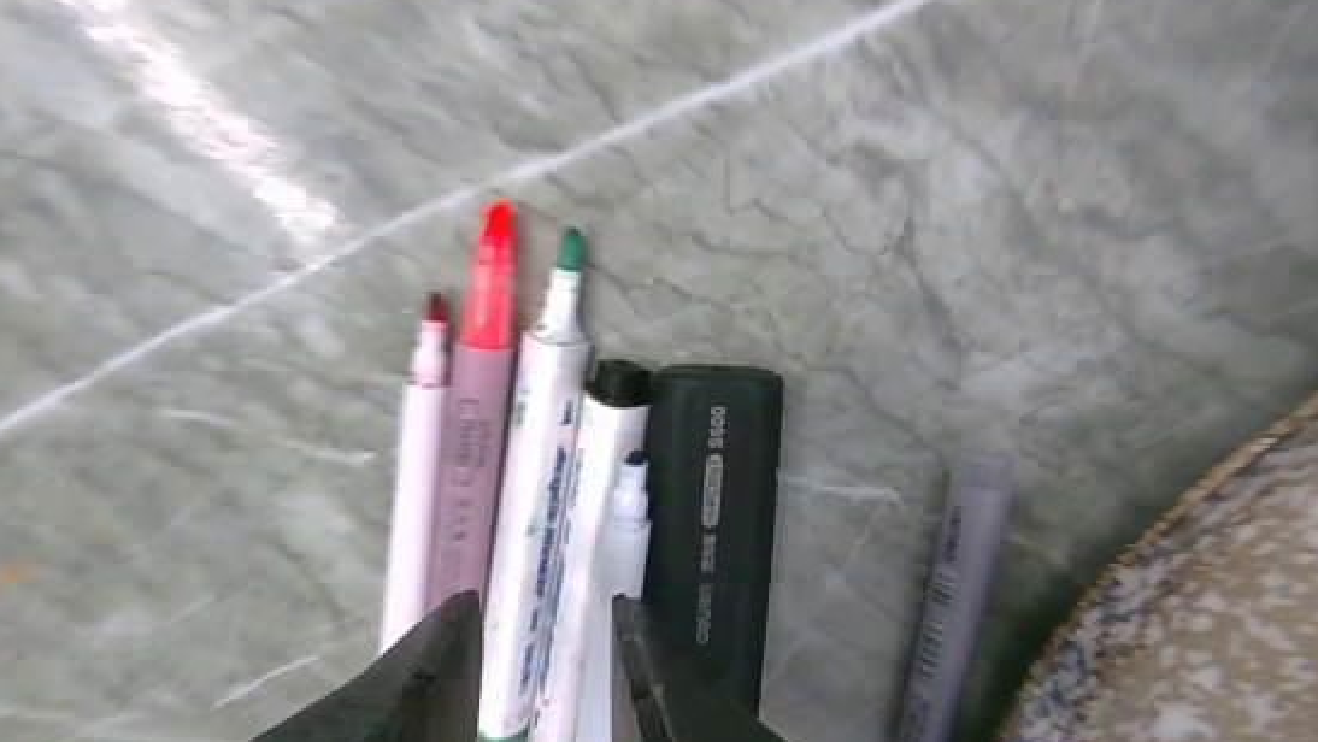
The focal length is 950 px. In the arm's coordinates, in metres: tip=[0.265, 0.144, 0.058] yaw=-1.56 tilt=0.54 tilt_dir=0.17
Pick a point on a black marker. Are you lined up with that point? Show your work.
Black marker: at (714, 531)
Spot straight below the gripper: (567, 530)
Offset right in the image ≈ 0.028 m
Offset up in the image ≈ 0.002 m
Image right, in the arm's axes = (cos(yaw), sin(yaw)) = (cos(-1.56), sin(-1.56)) = (0.011, -1.000)
Image up, in the arm's axes = (-sin(yaw), cos(yaw)) = (1.000, 0.011)
Move = offset right × image right + offset up × image up = 0.028 × (0.011, -1.000) + 0.002 × (1.000, 0.011) = (0.002, -0.028) m
New position = tip + move = (0.265, 0.144) + (0.002, -0.028) = (0.267, 0.116) m
Distance to move = √(0.002² + (-0.028)²) = 0.028 m
Lined up (within 0.02 m)? 0.028 ≥ 0.02, so no
